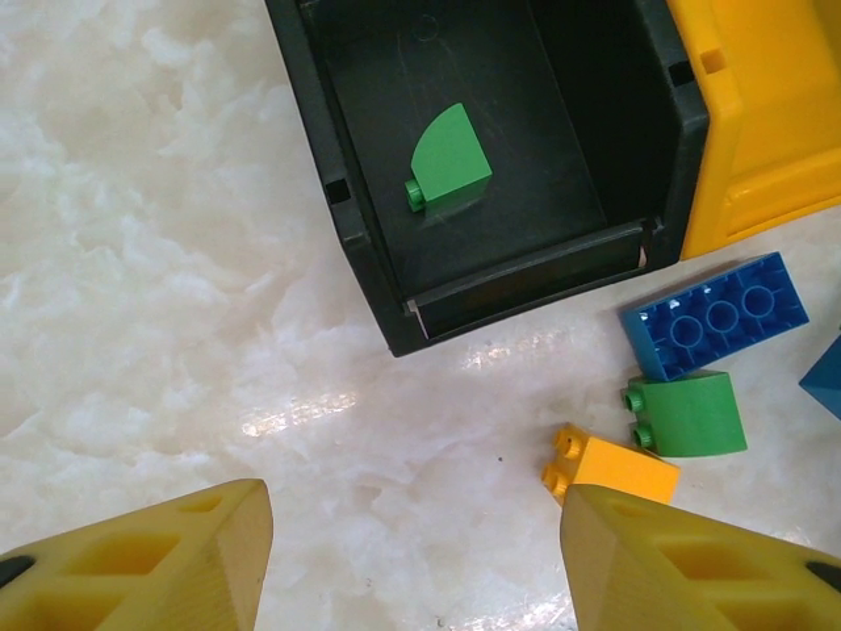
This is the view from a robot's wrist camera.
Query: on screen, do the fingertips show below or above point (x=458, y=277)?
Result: Below.
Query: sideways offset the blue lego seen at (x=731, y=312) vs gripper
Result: 130 mm right.
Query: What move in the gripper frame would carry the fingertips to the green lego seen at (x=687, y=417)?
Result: 110 mm right, 55 mm down, 101 mm forward.
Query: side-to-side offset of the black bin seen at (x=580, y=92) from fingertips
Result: 69 mm right.
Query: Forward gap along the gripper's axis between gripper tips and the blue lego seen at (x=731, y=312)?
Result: 124 mm.
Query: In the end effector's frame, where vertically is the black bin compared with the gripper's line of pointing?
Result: 63 mm up.
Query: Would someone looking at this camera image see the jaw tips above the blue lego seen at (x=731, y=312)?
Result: No.
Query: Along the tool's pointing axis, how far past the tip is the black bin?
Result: 169 mm.
